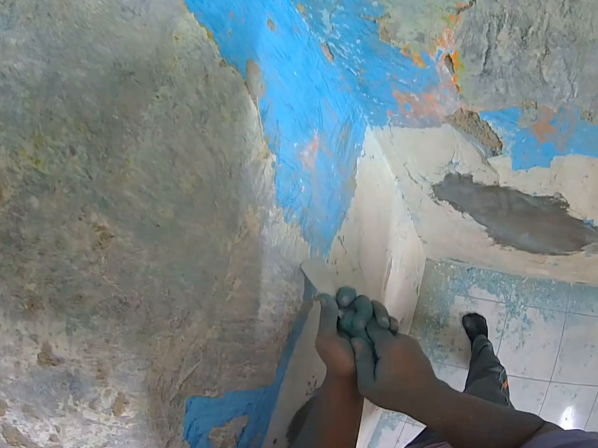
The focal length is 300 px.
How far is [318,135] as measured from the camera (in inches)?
13.52

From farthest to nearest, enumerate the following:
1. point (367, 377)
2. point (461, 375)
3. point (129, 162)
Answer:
point (461, 375) → point (367, 377) → point (129, 162)

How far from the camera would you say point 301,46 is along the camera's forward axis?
0.960 ft

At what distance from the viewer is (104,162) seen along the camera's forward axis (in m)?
0.146

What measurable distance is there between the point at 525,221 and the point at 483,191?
0.183 m

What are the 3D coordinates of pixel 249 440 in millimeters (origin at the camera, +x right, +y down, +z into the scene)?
(-59, 267, 296)

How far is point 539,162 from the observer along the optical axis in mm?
362

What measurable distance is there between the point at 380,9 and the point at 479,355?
1.110 meters

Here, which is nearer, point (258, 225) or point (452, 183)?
point (258, 225)

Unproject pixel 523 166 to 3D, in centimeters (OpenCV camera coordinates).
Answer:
(37.7, -9.8, 39.5)

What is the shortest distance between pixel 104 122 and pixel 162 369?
179 mm

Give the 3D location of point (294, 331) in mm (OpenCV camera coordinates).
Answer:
(-5, 133, 357)

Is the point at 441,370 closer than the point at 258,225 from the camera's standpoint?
No

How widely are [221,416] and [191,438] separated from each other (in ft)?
0.146

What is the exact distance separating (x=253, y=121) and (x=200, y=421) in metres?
0.282

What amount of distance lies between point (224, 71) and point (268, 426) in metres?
0.407

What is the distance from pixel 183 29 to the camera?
172 mm

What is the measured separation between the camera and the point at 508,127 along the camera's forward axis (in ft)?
1.097

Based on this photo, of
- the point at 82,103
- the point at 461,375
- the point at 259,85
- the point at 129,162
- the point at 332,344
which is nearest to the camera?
the point at 82,103

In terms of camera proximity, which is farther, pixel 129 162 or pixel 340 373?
pixel 340 373

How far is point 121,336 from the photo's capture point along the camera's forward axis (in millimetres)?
162

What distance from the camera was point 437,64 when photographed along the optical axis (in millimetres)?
291

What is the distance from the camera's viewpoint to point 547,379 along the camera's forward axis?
871mm
